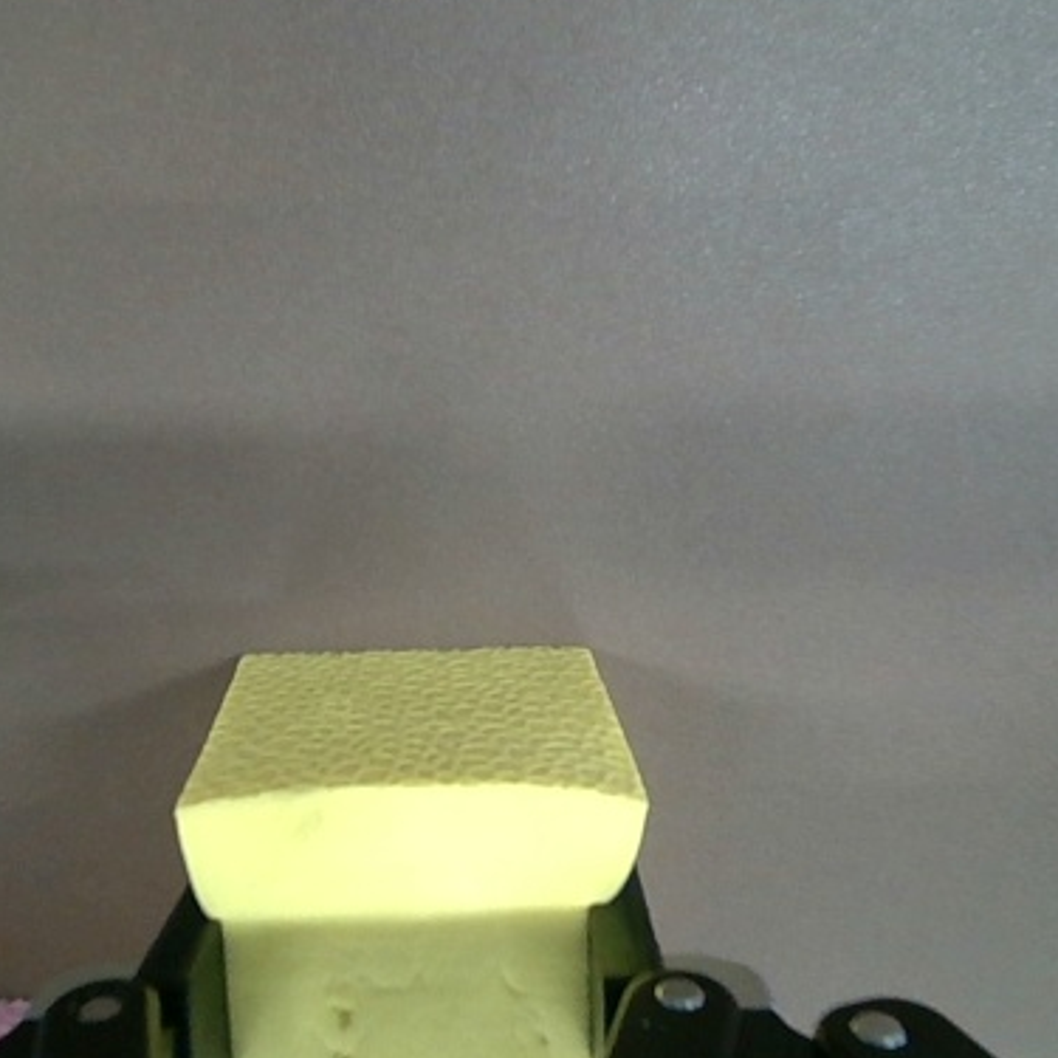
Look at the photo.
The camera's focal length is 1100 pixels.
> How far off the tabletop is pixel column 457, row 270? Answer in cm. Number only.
0.0
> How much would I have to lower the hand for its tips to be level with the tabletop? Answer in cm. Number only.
3.1
